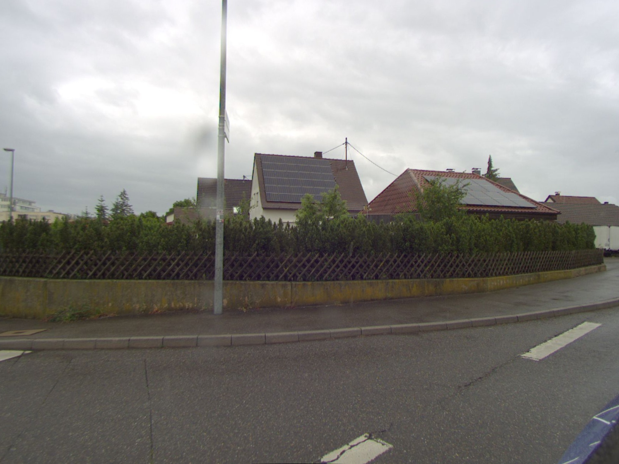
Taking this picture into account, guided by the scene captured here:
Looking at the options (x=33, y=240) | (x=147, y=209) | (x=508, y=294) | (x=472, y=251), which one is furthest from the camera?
(x=147, y=209)

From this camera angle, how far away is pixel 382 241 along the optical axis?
29.0ft

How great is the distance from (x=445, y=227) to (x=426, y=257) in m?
1.06

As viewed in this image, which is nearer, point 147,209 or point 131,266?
point 131,266

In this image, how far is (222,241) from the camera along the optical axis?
8.23m

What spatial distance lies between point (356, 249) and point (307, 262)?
1.34 metres

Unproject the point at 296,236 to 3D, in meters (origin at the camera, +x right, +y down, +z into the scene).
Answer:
(-0.30, 0.10, 8.51)

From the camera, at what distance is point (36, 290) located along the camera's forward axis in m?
7.65

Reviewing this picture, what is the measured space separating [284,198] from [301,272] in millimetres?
22904

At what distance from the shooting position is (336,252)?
8150mm

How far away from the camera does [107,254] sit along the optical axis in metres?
7.74

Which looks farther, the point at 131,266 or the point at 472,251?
the point at 472,251

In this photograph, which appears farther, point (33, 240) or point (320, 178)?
point (320, 178)

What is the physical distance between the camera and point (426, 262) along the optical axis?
910 cm

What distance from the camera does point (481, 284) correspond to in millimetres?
9368

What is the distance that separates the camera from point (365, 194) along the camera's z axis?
3349 centimetres

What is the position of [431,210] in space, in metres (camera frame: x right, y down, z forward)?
(4.50, -0.77, 14.31)

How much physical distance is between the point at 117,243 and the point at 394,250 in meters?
6.12

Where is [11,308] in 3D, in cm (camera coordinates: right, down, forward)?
(-624, 154, 786)

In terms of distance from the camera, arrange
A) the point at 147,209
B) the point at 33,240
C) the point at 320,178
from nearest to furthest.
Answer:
the point at 33,240, the point at 320,178, the point at 147,209

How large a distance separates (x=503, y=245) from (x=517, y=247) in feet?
1.71

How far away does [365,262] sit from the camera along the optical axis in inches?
345

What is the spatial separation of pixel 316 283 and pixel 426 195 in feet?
27.0
